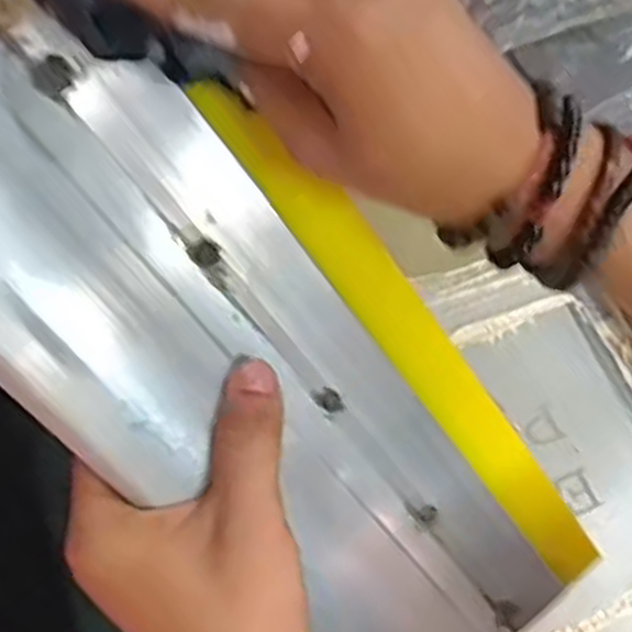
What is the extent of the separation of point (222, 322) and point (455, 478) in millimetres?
134

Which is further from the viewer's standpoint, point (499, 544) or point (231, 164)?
point (499, 544)

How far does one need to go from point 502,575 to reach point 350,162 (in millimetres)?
230

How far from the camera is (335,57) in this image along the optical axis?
0.866ft

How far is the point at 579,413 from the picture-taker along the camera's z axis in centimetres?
71.2

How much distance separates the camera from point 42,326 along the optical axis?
29.7 centimetres

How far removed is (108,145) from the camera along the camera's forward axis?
1.027ft

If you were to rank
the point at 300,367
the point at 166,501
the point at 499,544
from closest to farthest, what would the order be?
the point at 166,501, the point at 300,367, the point at 499,544

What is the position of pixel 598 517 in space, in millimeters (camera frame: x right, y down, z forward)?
(236, 168, 678)

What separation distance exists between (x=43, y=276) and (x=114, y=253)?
0.085ft

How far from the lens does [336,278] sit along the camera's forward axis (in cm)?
34.7

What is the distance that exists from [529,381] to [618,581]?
0.598 feet

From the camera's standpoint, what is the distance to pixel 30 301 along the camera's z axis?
0.294 metres

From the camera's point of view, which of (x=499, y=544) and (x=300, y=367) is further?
(x=499, y=544)

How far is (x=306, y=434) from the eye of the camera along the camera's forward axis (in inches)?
13.92

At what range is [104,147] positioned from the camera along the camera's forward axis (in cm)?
31.2

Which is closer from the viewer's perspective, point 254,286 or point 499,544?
point 254,286

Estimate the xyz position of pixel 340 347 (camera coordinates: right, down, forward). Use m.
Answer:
(0.011, 0.014, 0.355)

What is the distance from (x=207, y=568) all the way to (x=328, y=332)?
0.105 meters

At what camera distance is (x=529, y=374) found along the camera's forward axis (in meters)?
0.725

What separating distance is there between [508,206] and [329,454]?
0.132 meters

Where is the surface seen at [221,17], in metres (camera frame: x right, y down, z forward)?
(-0.027, -0.089, 0.271)

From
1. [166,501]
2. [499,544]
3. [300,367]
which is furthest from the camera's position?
[499,544]
